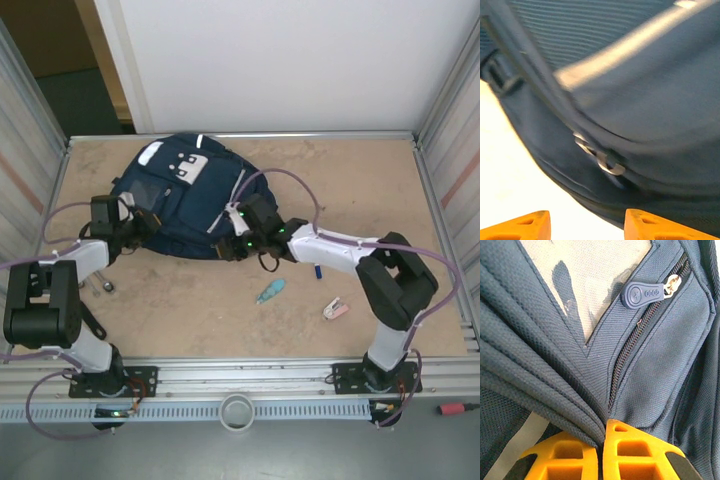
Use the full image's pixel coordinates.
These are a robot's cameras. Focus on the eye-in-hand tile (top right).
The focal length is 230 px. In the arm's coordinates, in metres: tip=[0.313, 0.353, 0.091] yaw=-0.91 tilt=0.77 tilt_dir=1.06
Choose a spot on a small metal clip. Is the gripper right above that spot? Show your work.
Small metal clip: pixel (605, 165)
Spot straight below the gripper: (626, 208)
Gap right in the picture ≈ 0.000 m
Gap up in the picture ≈ 0.025 m
Picture right, in the arm's axes = (cos(yaw), sin(yaw)) = (cos(-0.91), sin(-0.91)) = (0.614, -0.790)
Picture up, in the arm's axes = (-sin(yaw), cos(yaw)) = (0.790, 0.614)
Move = gap right × picture right + gap up × picture up = 0.000 × (0.614, -0.790) + 0.025 × (0.790, 0.614) = (0.020, 0.015) m
New position = tip + move = (0.313, 0.353) + (0.020, 0.015) = (0.333, 0.368) m
Length of the move = √(0.020² + 0.015²) = 0.025 m
Lined up (within 0.02 m)? 0.025 ≥ 0.02, so no
